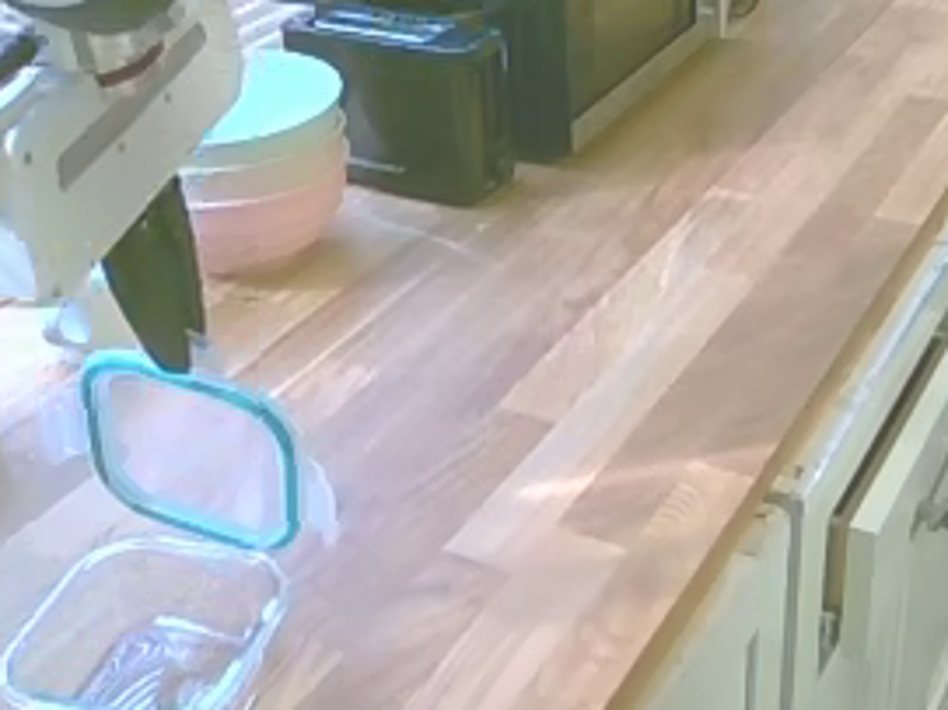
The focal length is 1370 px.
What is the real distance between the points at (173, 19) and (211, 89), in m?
0.088
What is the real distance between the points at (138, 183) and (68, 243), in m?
0.057
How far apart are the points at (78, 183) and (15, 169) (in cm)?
4.1
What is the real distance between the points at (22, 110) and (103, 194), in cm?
5.8
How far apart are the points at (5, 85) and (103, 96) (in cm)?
4.7
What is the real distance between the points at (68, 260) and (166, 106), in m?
0.099
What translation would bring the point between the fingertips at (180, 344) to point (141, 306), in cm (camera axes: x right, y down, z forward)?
-1.2, -2.1, -3.0
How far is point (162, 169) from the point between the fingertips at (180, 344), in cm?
10.2
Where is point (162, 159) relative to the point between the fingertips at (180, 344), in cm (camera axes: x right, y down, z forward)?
0.5, -8.9, -5.8
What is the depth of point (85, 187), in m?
0.570
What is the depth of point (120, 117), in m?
0.597
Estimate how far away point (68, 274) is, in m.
0.561
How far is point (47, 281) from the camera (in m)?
0.548
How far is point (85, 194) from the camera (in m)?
0.570
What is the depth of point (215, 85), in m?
0.669
